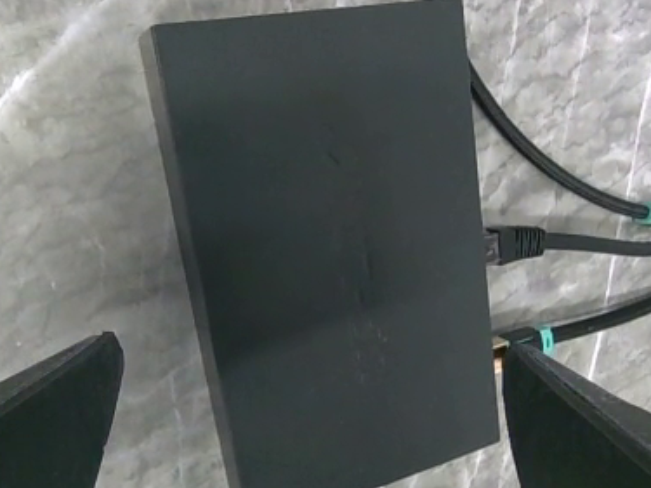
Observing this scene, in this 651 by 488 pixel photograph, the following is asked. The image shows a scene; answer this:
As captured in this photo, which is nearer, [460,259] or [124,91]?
[124,91]

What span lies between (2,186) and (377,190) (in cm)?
11.1

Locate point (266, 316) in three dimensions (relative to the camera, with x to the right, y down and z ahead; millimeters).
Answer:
(-18, 22, 207)

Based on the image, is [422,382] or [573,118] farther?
[573,118]

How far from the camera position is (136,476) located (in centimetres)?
22.5

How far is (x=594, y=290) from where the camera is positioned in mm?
292

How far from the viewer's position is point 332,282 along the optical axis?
0.214 m

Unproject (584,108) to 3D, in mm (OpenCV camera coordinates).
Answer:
(105, -55, 276)

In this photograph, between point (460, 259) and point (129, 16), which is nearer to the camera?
point (129, 16)

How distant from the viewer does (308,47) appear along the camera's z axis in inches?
7.89

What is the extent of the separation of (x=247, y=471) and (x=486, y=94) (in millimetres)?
157

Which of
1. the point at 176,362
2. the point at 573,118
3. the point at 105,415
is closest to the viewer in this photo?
the point at 105,415

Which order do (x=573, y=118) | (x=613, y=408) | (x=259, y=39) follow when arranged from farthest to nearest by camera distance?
(x=573, y=118), (x=259, y=39), (x=613, y=408)

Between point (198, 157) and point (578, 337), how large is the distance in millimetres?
189

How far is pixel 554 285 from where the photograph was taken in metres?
0.283

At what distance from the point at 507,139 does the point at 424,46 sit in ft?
0.210

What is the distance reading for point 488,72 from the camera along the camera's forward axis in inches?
10.08

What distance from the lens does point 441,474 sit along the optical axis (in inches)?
10.81

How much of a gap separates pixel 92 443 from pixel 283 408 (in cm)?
8.8

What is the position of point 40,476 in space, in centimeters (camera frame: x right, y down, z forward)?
(-4.7, 3.8, 11.0)

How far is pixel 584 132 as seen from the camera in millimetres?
278

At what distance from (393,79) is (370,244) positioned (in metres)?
0.052

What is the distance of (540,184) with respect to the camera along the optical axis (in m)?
0.273
